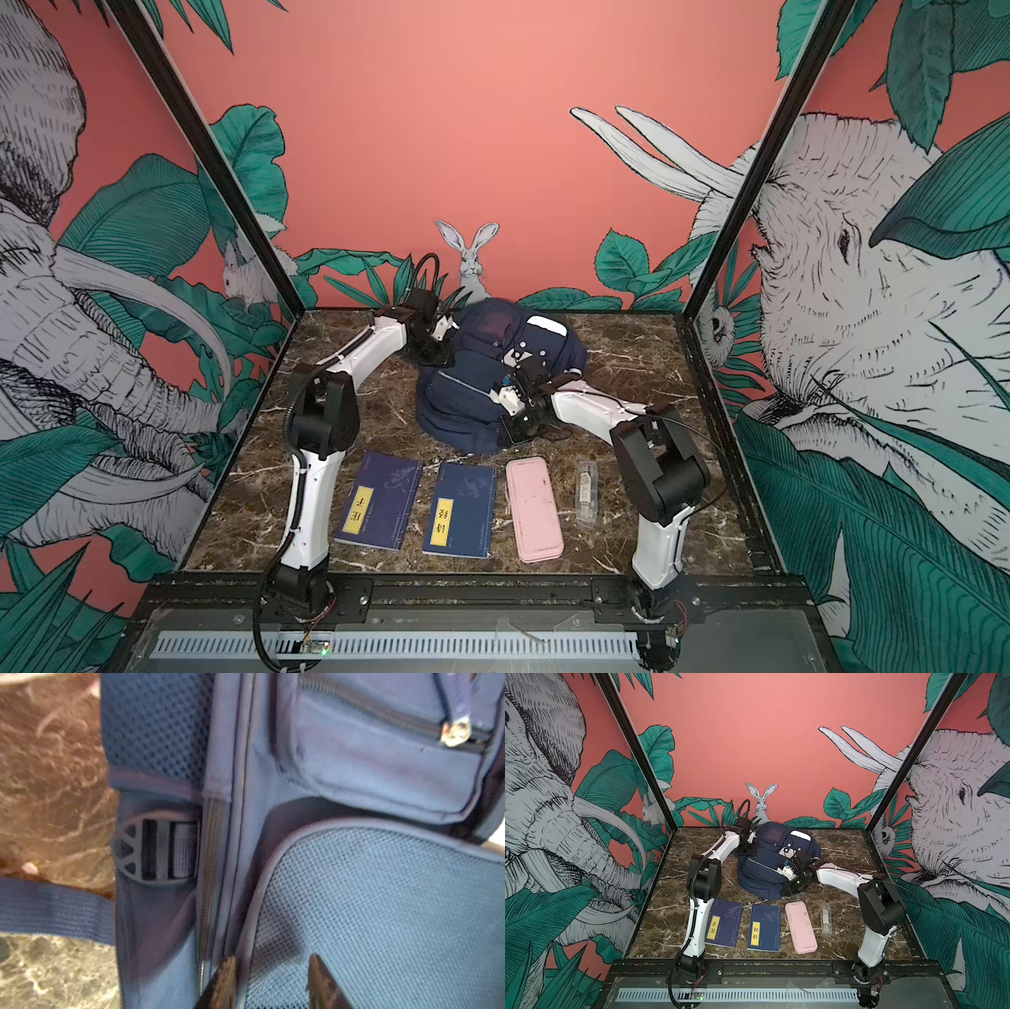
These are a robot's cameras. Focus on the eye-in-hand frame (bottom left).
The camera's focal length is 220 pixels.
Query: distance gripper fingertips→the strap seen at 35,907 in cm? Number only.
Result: 13.0
